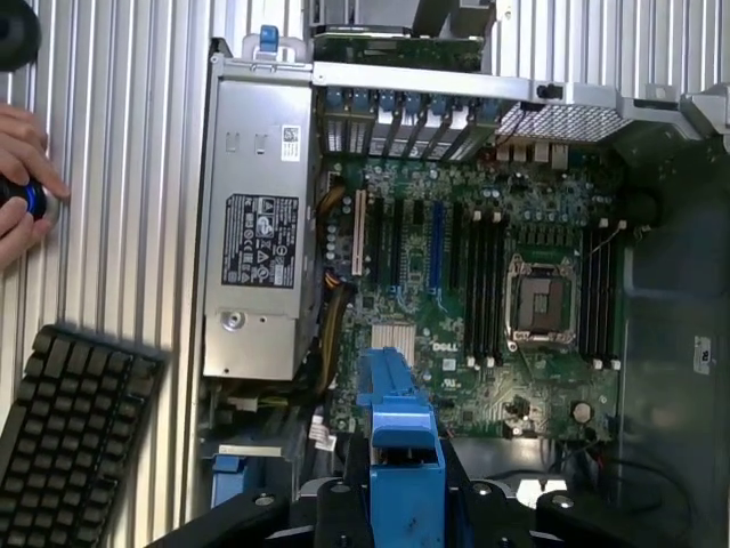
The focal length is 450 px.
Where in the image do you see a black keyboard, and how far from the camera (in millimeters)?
(69, 446), 436 millimeters

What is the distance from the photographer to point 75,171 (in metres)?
0.47

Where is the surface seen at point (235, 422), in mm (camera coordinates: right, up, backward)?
(-104, -116, -361)

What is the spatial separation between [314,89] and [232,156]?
0.250ft

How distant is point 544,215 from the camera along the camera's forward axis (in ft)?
1.57

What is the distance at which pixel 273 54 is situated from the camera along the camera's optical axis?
0.32 metres

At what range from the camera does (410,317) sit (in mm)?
469

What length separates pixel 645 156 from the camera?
1.343 feet

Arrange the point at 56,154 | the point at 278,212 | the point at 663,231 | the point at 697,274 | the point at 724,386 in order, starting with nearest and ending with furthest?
the point at 278,212, the point at 724,386, the point at 697,274, the point at 663,231, the point at 56,154

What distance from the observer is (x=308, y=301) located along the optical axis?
0.36 meters

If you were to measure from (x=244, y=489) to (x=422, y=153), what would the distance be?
33.9 cm

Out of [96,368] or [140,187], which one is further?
[140,187]

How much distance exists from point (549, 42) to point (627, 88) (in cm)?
10.4

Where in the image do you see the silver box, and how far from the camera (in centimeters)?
(257, 228), 31.6 centimeters

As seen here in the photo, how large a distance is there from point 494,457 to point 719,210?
0.31 m

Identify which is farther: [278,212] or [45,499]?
[45,499]

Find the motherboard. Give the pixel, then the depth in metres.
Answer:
(479, 296), 0.473 metres

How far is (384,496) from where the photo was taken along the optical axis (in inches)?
4.03

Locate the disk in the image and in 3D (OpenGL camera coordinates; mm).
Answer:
[403,446], at (10, -42, -112)

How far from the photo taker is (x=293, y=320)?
31.8cm

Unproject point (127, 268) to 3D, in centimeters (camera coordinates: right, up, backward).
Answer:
(-25.2, 1.1, -47.5)
